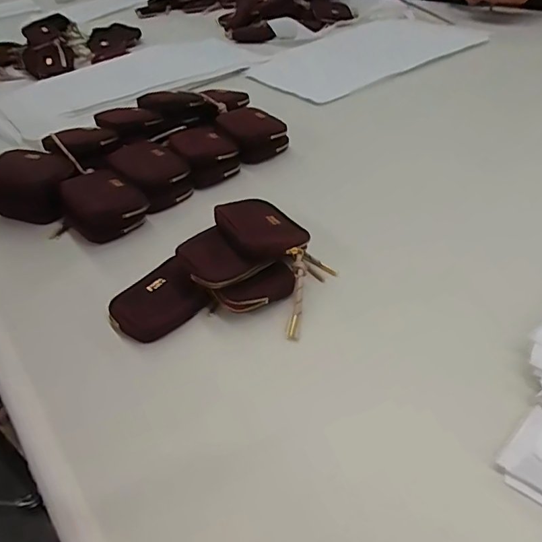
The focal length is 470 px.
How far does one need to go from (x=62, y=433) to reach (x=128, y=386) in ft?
0.24

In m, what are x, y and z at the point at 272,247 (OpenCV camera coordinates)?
(0.002, -0.026, 0.526)

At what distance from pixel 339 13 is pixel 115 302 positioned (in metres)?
1.22

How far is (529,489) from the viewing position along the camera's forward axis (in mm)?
331

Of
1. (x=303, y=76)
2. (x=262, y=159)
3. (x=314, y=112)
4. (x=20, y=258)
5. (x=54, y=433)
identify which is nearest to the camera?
(x=54, y=433)

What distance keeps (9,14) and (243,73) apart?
4.836 feet

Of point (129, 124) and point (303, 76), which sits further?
point (303, 76)

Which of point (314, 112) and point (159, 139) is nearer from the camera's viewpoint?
point (159, 139)

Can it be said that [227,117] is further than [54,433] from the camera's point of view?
Yes

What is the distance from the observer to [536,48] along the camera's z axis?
3.275 feet

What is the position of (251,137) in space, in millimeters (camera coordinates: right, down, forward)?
(-30, -210, 735)

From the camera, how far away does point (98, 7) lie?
1988mm

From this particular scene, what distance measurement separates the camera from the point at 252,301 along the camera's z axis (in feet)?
1.59

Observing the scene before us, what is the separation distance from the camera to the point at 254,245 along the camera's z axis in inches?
20.61

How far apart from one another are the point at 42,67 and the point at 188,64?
0.39 meters

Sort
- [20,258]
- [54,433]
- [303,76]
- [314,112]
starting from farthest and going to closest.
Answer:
1. [303,76]
2. [314,112]
3. [20,258]
4. [54,433]

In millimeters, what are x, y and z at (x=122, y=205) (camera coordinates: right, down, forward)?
(-197, -87, 624)

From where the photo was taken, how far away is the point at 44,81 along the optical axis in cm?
123.1

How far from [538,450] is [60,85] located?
4.386ft

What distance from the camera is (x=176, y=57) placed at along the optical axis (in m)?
1.36

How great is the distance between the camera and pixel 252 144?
2.436ft

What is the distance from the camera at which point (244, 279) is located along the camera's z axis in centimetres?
50.7

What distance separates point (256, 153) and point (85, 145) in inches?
10.42
